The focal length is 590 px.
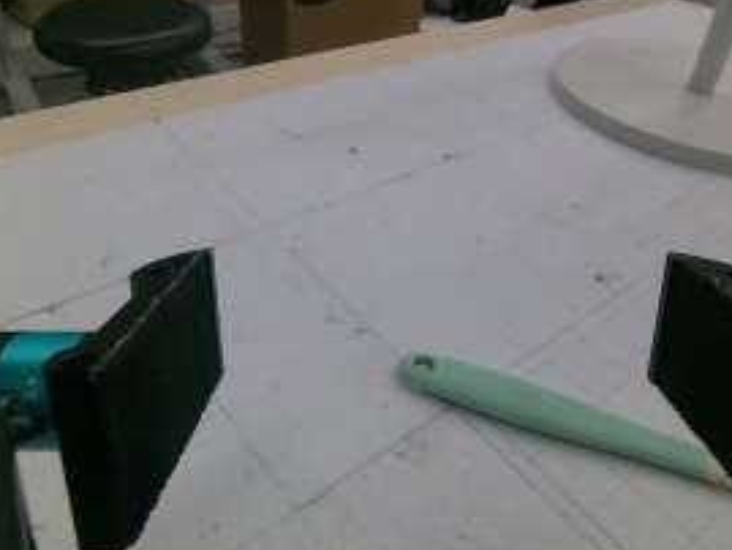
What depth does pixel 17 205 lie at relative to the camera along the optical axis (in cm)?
27.9

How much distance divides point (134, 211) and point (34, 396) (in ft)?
0.724

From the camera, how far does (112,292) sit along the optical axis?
239 mm

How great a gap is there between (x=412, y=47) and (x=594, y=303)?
0.302m

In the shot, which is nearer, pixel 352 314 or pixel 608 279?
pixel 352 314

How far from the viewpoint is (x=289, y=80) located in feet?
1.366

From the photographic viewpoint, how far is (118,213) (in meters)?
0.279

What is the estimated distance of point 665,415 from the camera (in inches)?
8.26

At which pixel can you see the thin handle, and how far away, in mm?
(537, 407), 203 mm

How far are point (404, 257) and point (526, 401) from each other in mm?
91

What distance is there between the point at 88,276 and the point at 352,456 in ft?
0.446

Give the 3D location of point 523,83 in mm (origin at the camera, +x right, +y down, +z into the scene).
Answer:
(118, -143, 433)

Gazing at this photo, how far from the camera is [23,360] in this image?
7.8 cm

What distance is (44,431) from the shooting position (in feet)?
0.249

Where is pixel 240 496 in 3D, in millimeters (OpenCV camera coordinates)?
(-37, 66, 178)

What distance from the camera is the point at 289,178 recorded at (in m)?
0.313

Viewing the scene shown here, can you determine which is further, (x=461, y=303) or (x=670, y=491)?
(x=461, y=303)

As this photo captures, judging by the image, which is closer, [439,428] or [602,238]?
[439,428]
